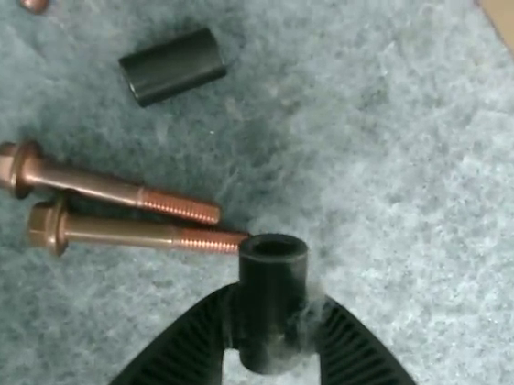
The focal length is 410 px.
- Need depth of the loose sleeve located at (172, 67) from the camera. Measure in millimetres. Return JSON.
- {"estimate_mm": 141}
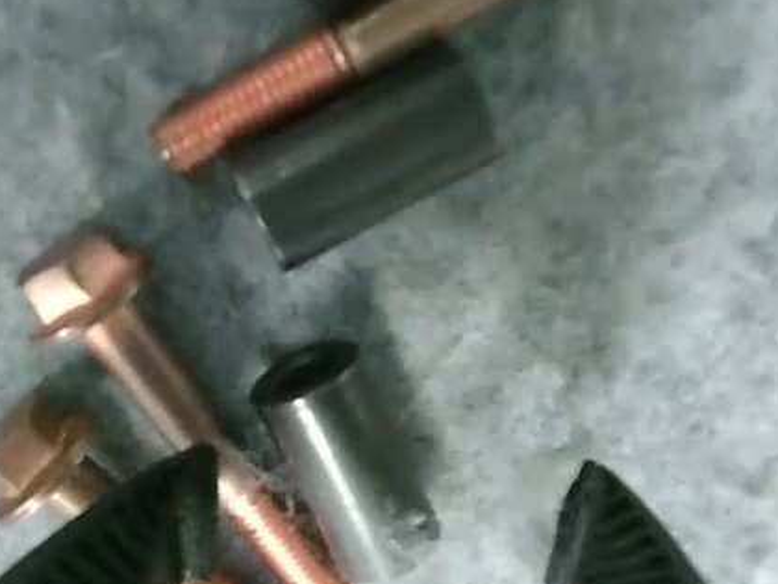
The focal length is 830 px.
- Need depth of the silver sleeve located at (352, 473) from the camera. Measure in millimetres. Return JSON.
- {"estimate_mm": 121}
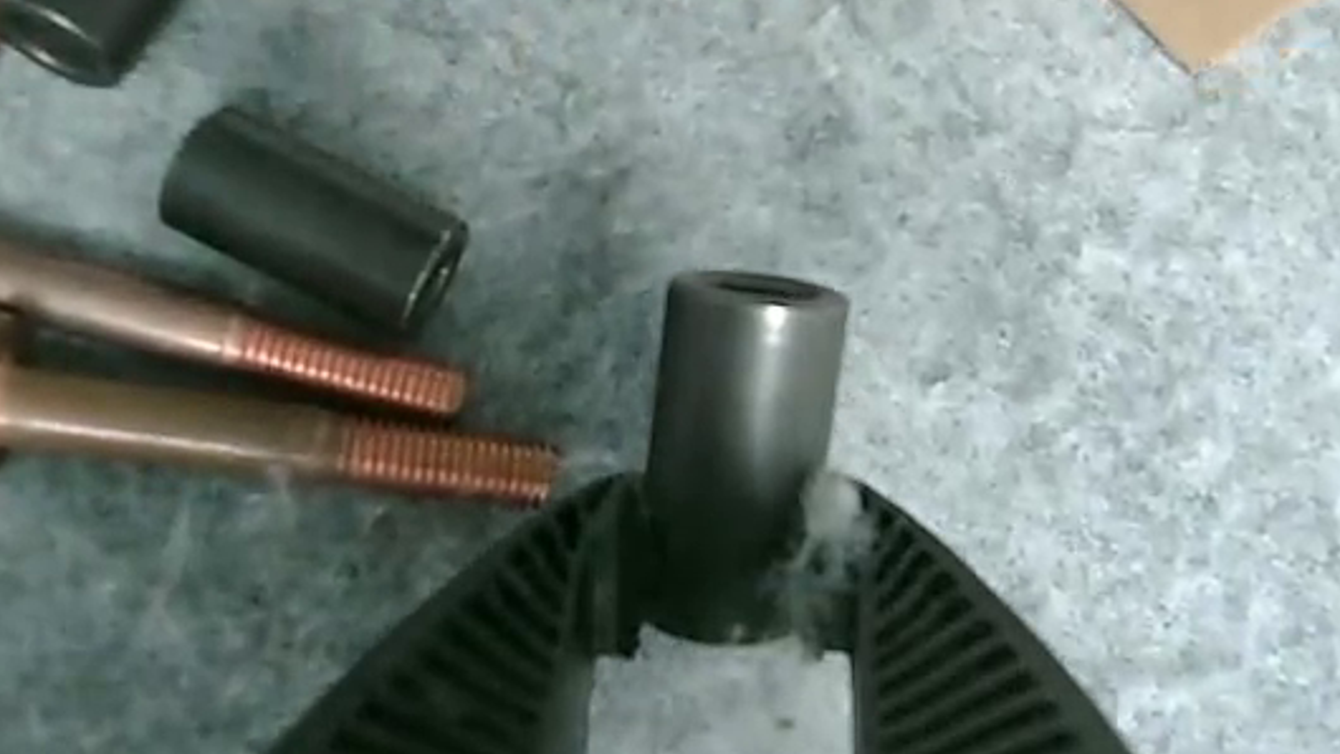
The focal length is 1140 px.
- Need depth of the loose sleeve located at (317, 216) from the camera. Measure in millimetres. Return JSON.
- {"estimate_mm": 140}
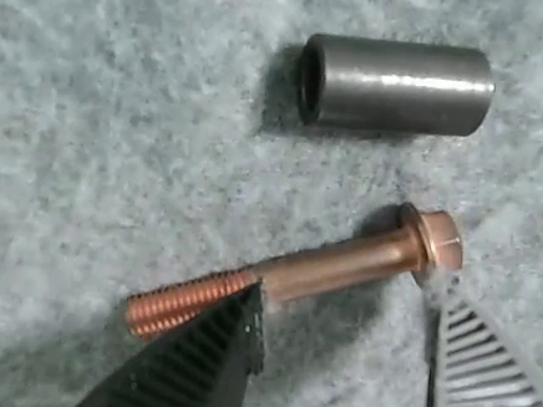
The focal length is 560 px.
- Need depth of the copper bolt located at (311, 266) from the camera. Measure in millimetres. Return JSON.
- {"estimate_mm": 118}
